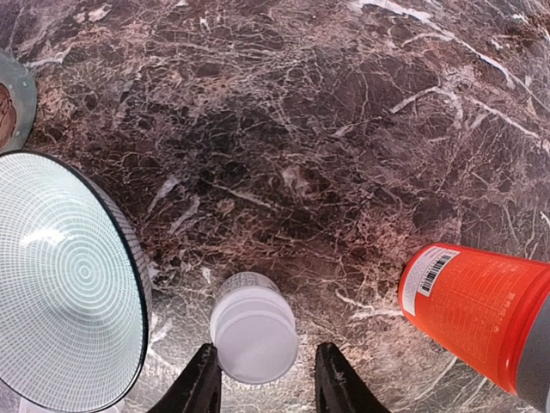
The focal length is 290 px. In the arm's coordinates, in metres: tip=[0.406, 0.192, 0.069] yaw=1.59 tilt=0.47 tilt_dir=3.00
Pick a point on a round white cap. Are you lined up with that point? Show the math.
Round white cap: pixel (256, 344)
Spot straight below the gripper: (267, 356)
Offset right in the picture ≈ -0.004 m
Offset up in the picture ≈ 0.007 m
Picture right, in the arm's axes = (cos(yaw), sin(yaw)) = (cos(1.59), sin(1.59)) = (-0.019, 1.000)
Picture up, in the arm's axes = (-sin(yaw), cos(yaw)) = (-1.000, -0.019)
Move = offset right × picture right + offset up × picture up = -0.004 × (-0.019, 1.000) + 0.007 × (-1.000, -0.019) = (-0.007, -0.004) m
Goal = tip + move = (0.406, 0.192) + (-0.007, -0.004) = (0.399, 0.188) m
Length of the move = √((-0.007)² + (-0.004)²) = 0.008 m
Lined up (within 0.02 m)? 0.008 < 0.02, so yes
